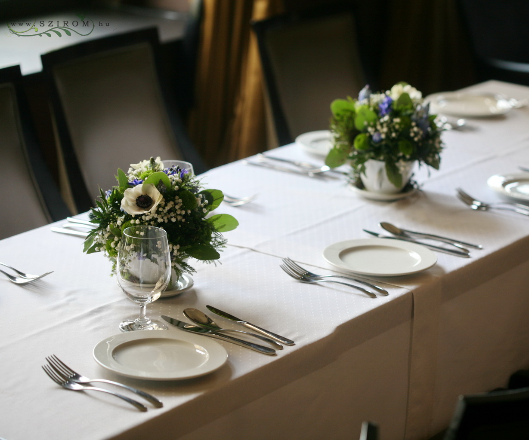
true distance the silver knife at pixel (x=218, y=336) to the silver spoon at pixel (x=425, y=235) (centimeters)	54
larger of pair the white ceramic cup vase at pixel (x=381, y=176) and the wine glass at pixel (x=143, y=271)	wine glass
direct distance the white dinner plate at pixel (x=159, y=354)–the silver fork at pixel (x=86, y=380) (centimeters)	11
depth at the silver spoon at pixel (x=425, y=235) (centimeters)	184
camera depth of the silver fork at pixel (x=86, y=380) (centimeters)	135
